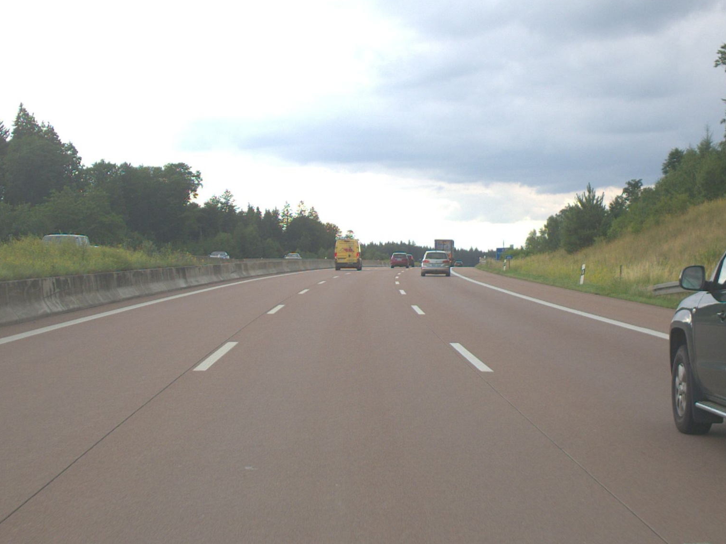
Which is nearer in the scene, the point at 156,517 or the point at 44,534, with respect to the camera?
the point at 44,534

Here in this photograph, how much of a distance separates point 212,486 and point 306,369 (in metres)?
9.78

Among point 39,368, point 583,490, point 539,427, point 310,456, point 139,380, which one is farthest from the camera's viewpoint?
point 39,368

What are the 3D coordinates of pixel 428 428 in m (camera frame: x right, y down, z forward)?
(0.55, 1.31, 13.78)

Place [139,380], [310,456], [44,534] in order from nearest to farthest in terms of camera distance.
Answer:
[44,534] → [310,456] → [139,380]

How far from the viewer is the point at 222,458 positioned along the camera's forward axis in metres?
11.7

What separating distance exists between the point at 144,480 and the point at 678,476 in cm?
355

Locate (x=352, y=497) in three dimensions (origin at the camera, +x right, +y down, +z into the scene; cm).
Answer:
(-7, 137, 995)

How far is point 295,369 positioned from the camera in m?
20.2

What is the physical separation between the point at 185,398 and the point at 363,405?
1.87 meters

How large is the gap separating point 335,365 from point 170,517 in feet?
37.8

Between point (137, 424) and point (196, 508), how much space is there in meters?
4.47

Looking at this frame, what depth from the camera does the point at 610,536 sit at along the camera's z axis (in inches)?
342

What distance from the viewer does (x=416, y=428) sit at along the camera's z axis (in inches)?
543

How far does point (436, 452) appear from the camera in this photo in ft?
39.9

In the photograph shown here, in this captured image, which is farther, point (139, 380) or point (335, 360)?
point (335, 360)

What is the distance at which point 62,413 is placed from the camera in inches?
578

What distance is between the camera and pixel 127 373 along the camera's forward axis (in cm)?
1910

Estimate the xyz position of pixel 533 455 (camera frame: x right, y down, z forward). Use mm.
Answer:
(1255, 1343, 12066)

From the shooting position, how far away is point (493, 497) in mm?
10035

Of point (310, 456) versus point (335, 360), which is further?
point (335, 360)

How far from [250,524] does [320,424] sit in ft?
16.4

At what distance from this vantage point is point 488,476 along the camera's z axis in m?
11.0
